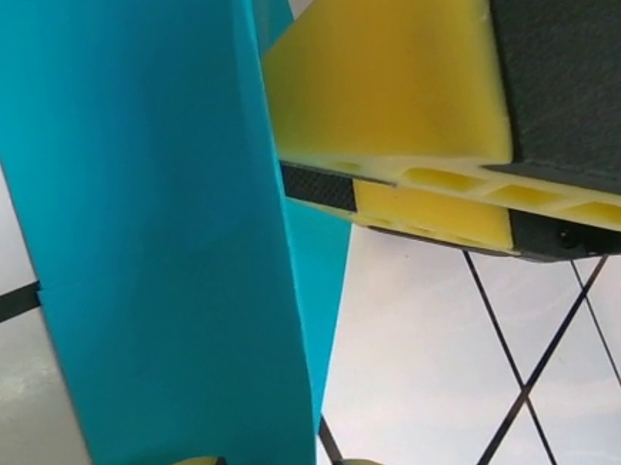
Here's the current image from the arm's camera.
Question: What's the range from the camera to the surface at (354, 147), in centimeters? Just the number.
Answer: 7.8

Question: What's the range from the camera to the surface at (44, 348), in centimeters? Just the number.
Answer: 8.8

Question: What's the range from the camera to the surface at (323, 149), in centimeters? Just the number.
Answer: 8.2

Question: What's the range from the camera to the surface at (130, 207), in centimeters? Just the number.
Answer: 9.5

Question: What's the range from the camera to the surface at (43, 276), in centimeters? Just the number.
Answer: 9.1

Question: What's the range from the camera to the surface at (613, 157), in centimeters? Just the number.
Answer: 6.6

